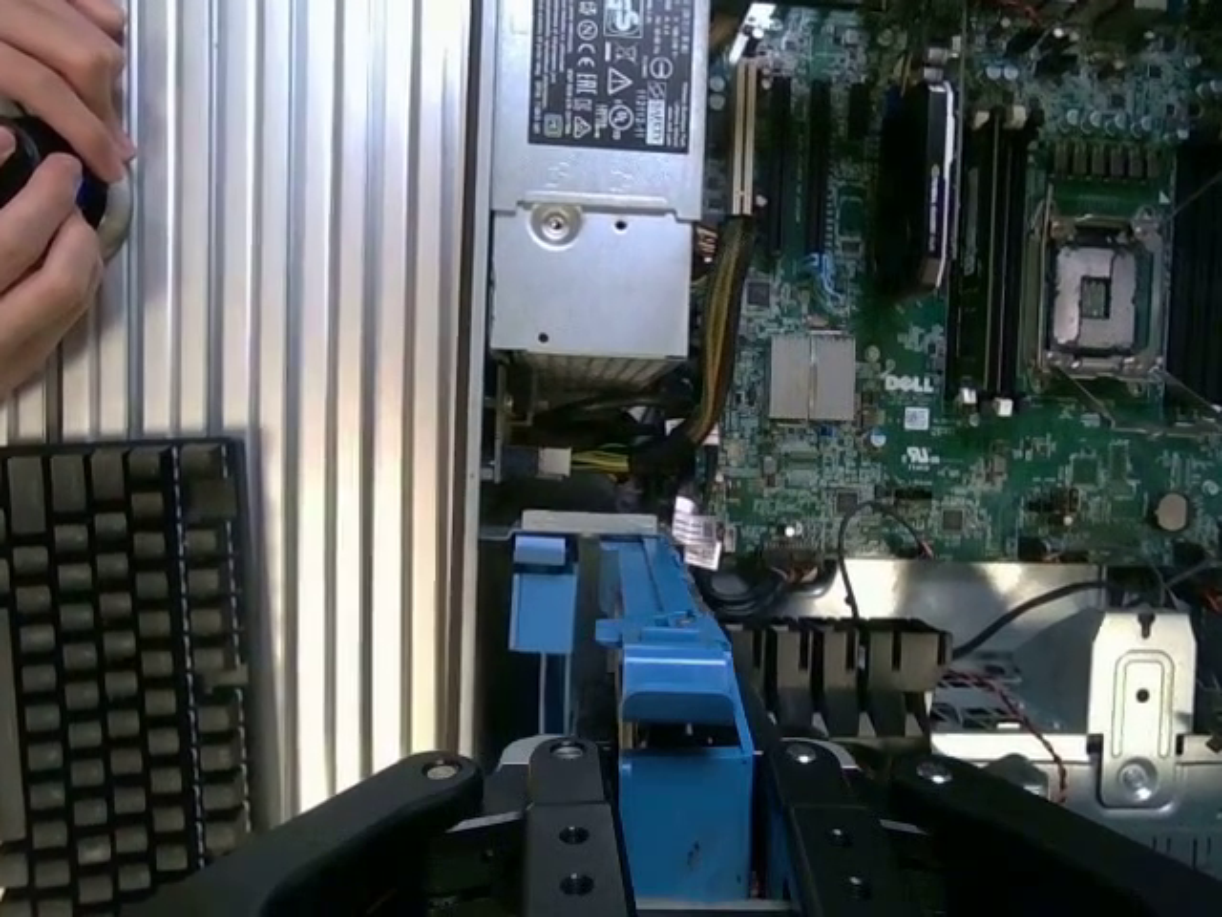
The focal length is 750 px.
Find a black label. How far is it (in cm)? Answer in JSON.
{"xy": [608, 58], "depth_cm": 23.4}
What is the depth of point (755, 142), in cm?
38.1
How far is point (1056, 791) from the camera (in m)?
0.27
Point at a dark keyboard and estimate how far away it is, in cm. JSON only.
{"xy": [125, 782], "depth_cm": 36.8}
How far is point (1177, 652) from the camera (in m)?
0.32
